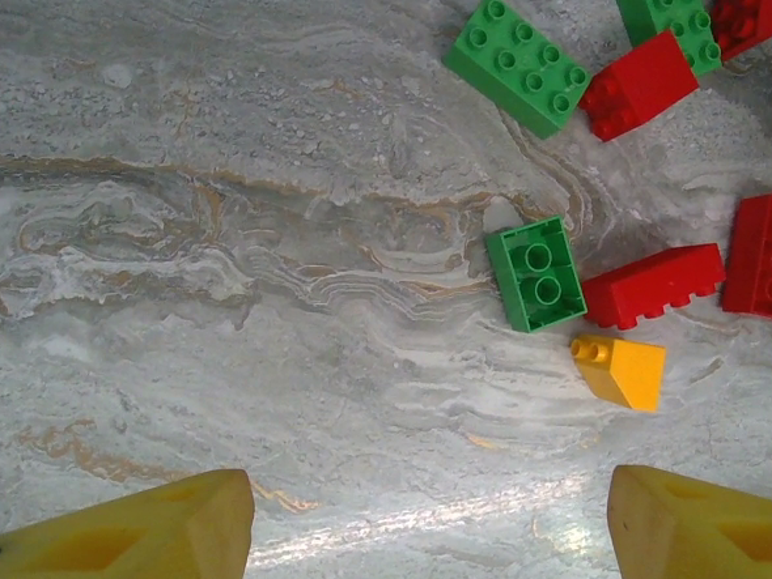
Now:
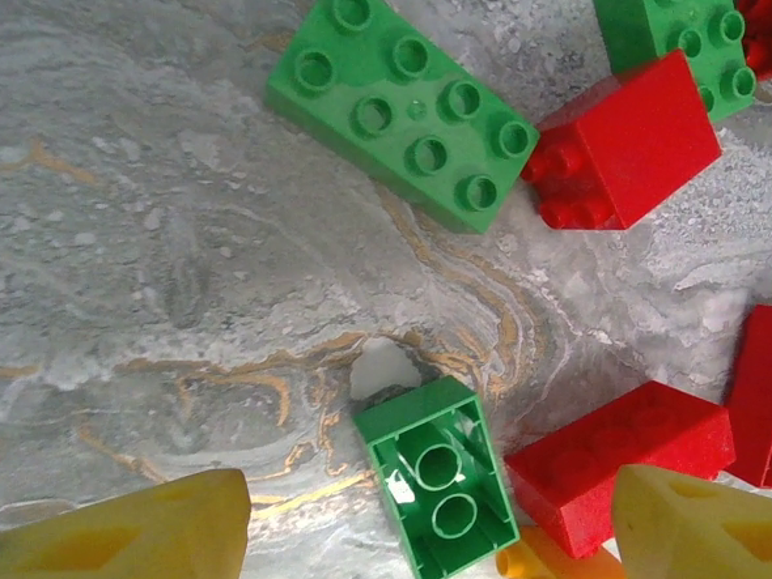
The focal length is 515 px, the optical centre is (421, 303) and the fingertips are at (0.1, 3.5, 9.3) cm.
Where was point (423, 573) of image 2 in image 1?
[530, 322]
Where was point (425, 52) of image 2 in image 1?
[531, 30]
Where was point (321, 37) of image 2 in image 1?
[481, 22]
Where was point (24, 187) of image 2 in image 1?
[329, 99]
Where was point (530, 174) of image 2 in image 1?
[586, 104]
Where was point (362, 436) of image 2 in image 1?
[489, 254]
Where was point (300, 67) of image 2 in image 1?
[472, 36]
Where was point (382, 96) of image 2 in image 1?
[510, 51]
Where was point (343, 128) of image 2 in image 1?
[490, 67]
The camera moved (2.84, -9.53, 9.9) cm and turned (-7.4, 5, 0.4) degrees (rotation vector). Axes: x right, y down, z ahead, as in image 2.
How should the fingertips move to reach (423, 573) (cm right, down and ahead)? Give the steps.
In image 1: (530, 322)
Lens distortion: small
Corrected for the turn = (530, 322) rotated by (7.4, -5, -0.4) degrees = (484, 255)
Shift in y = 255 - 573 = -318 px
Pixels from centre = 255 - 303 = -48 px
Depth = (focal length * move down - pixels from centre * move ahead) / shift = (515 * (-9.53) - (-48) * 9.9) / (-318) = (-4907.95 - (-475.2)) / (-318) = -4432.75 / (-318) = 13.9 cm
Right of the camera = (x - centre x) * depth / focal length = (423 - 421) * 13.9 / 515 = 0.1 cm
Down from the camera = (y - centre y) * depth / focal length = (573 - 303) * 13.9 / 515 = 7.3 cm
Offset = (right, down, depth) - fingertips = (0.1, 7.3, 13.9) - (0.1, 3.5, 9.3) = (0.0, 3.8, 4.6) cm
Between the fingers? no
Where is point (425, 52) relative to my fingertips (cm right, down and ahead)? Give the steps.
In image 1: (531, 30)
Lens distortion: small
Corrected for the turn = (531, 30) rotated by (7.4, -5, -0.4) degrees = (489, -58)
Shift in y = -58 - 52 = -110 px
Pixels from centre = -58 - 303 = -361 px
Depth = (focal length * move down - pixels from centre * move ahead) / shift = (515 * (-9.53) - (-361) * 9.9) / (-110) = (-4907.95 - (-3573.9)) / (-110) = -1334.05 / (-110) = 12.1 cm
Right of the camera = (x - centre x) * depth / focal length = (425 - 421) * 12.1 / 515 = 0.1 cm
Down from the camera = (y - centre y) * depth / focal length = (52 - 303) * 12.1 / 515 = -5.9 cm
Offset = (right, down, depth) - fingertips = (0.1, -5.9, 12.1) - (0.1, 3.5, 9.3) = (0.0, -9.4, 2.8) cm
Between the fingers? no
